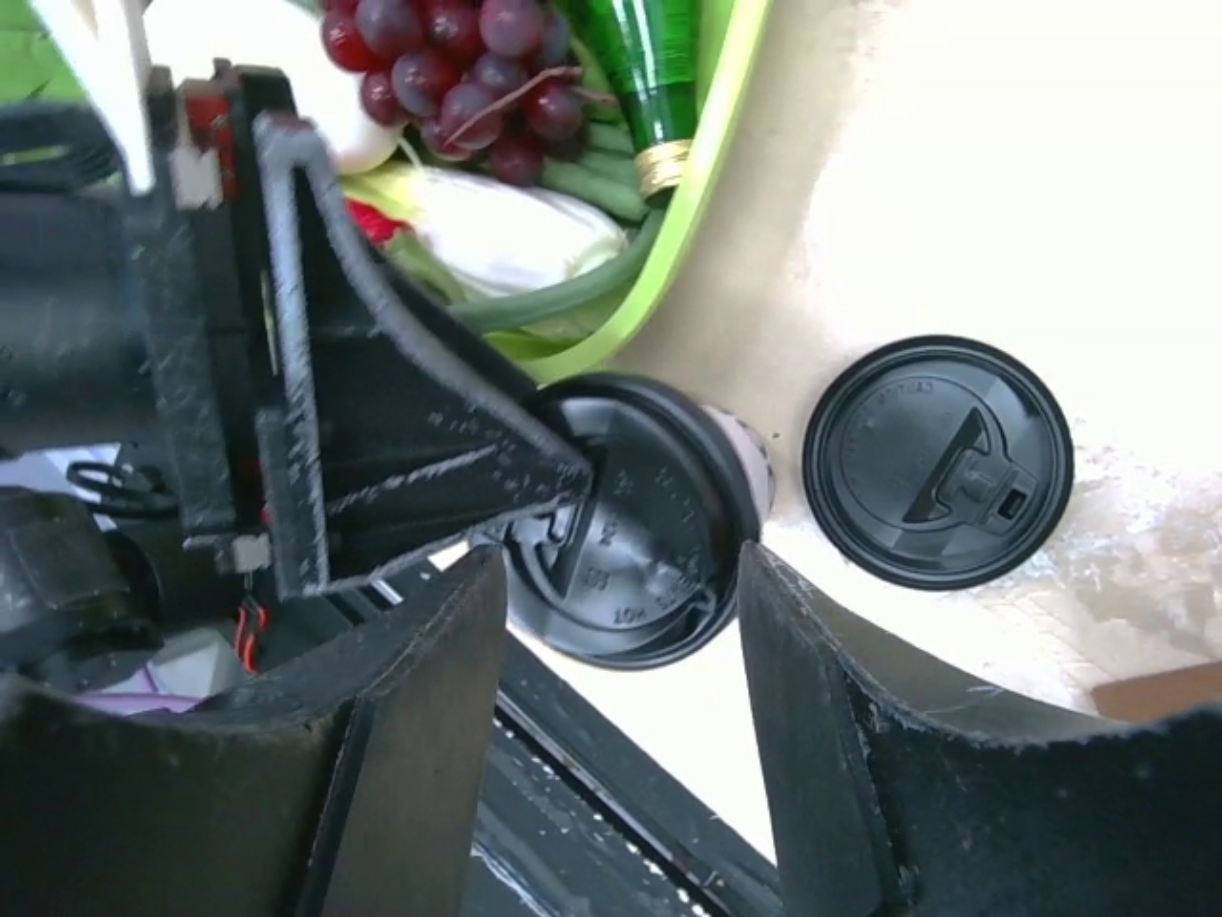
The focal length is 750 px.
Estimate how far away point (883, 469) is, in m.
0.289
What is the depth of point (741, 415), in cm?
31.3
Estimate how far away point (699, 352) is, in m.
0.317
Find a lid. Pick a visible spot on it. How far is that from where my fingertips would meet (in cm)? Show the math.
Where the fingertips would meet: pixel (619, 561), depth ≈ 14.9 cm
Lid: pixel (940, 447), depth ≈ 27.9 cm
Ahead = object depth - fingertip depth = 27.9 - 14.9 = 13.0 cm
Right of the fingertips ≈ 11.8 cm
Down from the fingertips ≈ -2.6 cm
Distance = √(ahead² + right² + down²) = √(13.0² + 11.8² + (-2.6)²) = 17.7 cm
